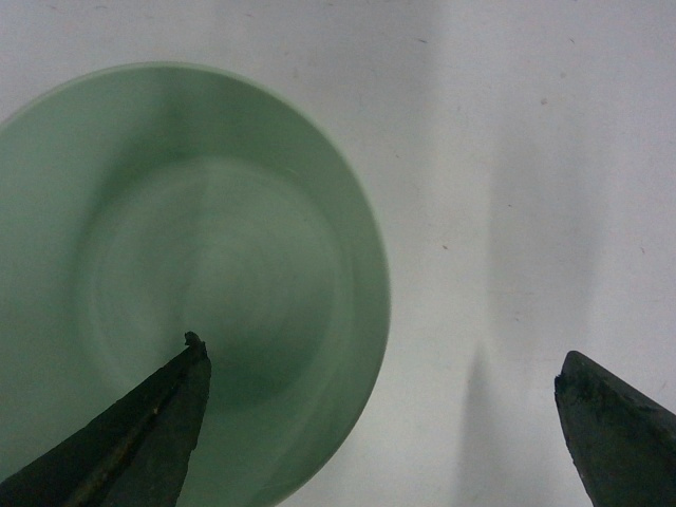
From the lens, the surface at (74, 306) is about 13.4 centimetres away.
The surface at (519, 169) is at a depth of 14.9 centimetres.
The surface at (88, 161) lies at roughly 12.5 centimetres from the camera.
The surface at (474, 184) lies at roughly 14.8 centimetres from the camera.
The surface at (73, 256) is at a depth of 13.3 centimetres.
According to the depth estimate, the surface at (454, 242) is 14.7 centimetres from the camera.
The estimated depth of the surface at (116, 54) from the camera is 14.6 centimetres.
